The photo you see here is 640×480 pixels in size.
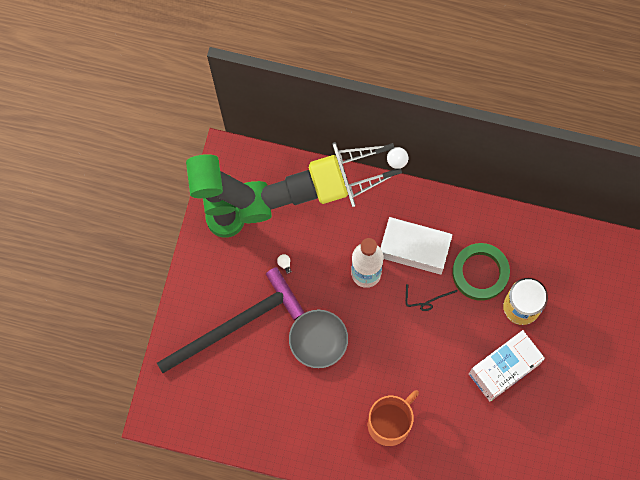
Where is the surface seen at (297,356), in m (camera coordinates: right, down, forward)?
(-0.044, 0.229, 2.726)

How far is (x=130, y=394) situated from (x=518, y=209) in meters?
1.14

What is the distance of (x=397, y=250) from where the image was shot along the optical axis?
274.5cm

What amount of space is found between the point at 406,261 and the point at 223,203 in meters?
0.40

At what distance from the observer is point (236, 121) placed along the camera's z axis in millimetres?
3063

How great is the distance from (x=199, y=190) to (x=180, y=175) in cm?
106.7

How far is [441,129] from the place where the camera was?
2775mm

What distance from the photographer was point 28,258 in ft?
11.46

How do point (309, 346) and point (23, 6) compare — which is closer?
point (309, 346)

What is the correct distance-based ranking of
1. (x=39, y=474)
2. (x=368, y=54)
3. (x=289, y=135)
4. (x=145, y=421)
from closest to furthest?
(x=145, y=421), (x=289, y=135), (x=39, y=474), (x=368, y=54)

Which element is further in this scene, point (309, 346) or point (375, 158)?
point (375, 158)

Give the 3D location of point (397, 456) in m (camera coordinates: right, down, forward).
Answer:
(0.151, 0.422, 2.701)

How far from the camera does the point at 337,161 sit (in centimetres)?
256.3

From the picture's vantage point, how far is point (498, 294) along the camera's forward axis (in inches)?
109.28

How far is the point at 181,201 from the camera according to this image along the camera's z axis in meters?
3.52

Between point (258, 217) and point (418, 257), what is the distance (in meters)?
0.35

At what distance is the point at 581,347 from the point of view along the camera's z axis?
2748mm
